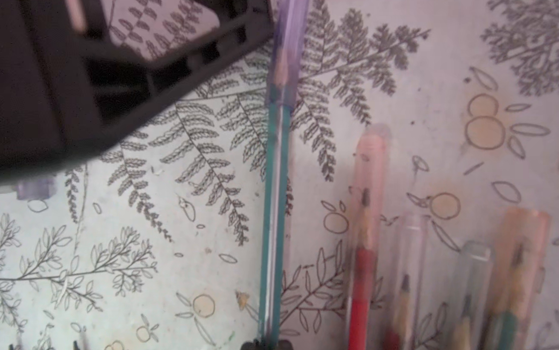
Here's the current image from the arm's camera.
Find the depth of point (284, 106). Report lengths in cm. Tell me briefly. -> The range from the camera to point (284, 106) is 10.0 centimetres.
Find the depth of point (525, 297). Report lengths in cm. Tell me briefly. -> The range from the camera to point (525, 297) is 8.1 centimetres.
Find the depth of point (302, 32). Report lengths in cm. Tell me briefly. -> The range from the camera to point (302, 32) is 10.3 centimetres.
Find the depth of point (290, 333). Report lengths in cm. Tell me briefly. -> The range from the camera to point (290, 333) is 9.7 centimetres.
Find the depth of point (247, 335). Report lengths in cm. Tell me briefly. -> The range from the camera to point (247, 335) is 9.9 centimetres.
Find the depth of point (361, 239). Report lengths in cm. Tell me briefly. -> The range from the camera to point (361, 239) is 9.6 centimetres.
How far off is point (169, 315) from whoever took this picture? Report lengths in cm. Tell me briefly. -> Measured from the camera, point (169, 315) is 10.4 centimetres away.
